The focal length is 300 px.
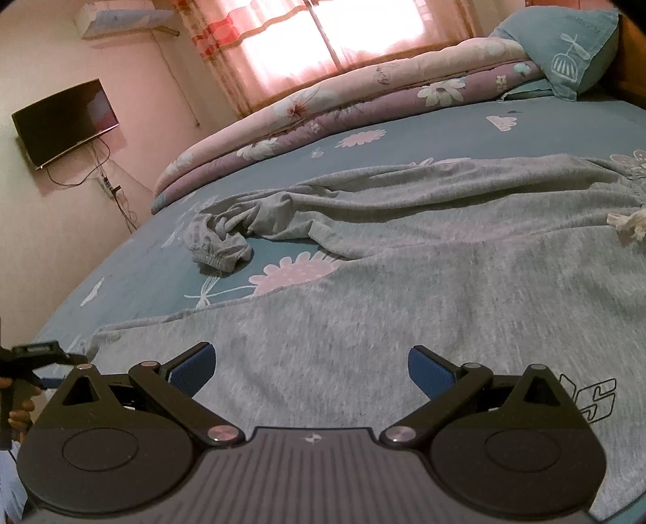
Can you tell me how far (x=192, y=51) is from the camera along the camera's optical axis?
6.750 feet

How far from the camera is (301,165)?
0.765 meters

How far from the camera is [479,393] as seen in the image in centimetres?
7.1

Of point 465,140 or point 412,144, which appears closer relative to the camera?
point 465,140

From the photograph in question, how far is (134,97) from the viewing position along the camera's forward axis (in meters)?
1.712

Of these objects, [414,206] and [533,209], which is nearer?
[533,209]

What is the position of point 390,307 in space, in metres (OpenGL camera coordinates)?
(0.062, -0.025, -0.235)

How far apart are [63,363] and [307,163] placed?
2.288ft

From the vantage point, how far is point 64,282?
1.275 metres

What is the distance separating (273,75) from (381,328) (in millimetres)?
2611

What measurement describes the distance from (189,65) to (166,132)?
851mm

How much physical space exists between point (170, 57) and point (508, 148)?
116.28 inches

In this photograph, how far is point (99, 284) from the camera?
2.517 ft

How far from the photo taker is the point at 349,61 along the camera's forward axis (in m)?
1.887

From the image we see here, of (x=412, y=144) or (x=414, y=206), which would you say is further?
(x=412, y=144)

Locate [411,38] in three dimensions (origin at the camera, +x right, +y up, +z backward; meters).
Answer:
(0.737, 1.797, -1.644)

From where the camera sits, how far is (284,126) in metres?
1.004

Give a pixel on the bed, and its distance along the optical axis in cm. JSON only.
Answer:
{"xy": [444, 121], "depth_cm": 64.3}
